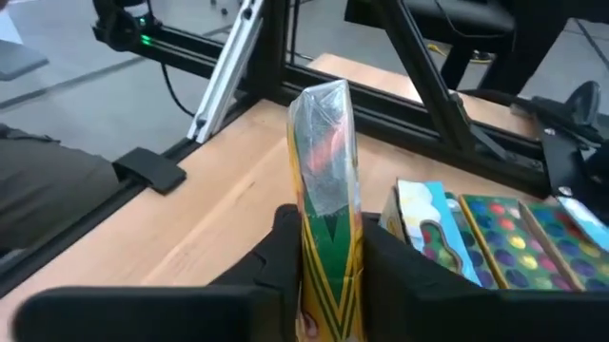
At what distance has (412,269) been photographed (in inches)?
2.63

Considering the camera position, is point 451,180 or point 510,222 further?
point 451,180

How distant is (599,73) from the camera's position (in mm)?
2730

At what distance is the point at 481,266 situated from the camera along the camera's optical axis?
104mm

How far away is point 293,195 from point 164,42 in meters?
0.339

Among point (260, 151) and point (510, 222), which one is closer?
point (510, 222)

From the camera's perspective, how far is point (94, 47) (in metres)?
2.065

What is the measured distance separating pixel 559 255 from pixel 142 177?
26.4 centimetres

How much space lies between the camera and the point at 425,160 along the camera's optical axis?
0.316 metres

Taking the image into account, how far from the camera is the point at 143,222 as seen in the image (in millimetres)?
223

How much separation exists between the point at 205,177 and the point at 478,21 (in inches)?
21.63

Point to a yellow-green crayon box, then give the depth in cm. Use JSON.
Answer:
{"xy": [327, 180], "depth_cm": 8.1}

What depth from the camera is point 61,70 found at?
179.1 centimetres

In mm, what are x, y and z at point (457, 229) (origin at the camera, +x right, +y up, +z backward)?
(56, -20, -111)

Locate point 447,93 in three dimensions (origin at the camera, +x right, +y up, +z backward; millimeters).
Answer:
(131, 72, -279)

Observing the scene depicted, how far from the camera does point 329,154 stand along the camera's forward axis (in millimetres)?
83

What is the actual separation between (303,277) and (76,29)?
2.922 meters

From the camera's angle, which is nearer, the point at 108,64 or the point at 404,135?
the point at 404,135
